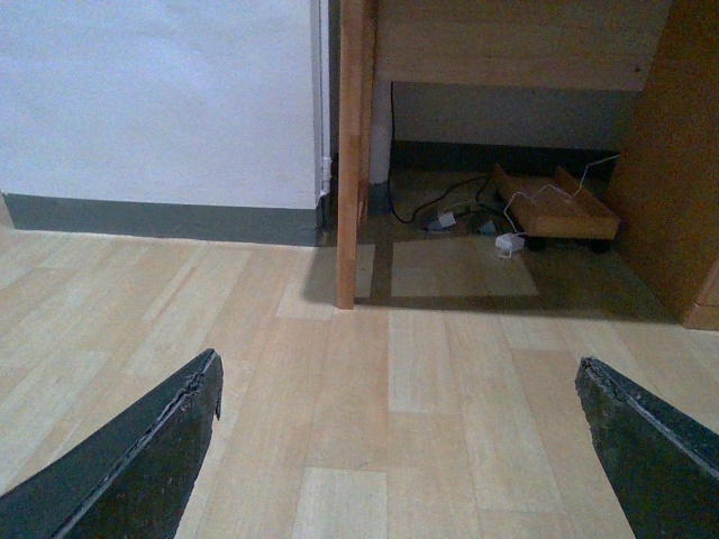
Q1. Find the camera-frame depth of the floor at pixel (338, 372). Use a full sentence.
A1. In camera coordinates, the floor at pixel (338, 372) has a depth of 32.4in.

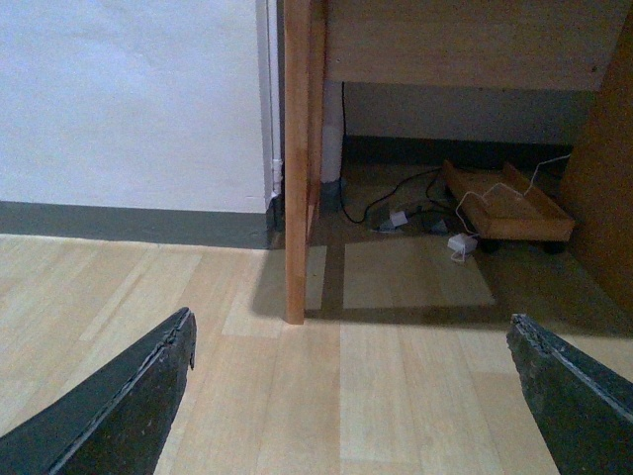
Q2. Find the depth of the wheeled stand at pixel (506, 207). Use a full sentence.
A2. In camera coordinates, the wheeled stand at pixel (506, 207) has a depth of 48.5in.

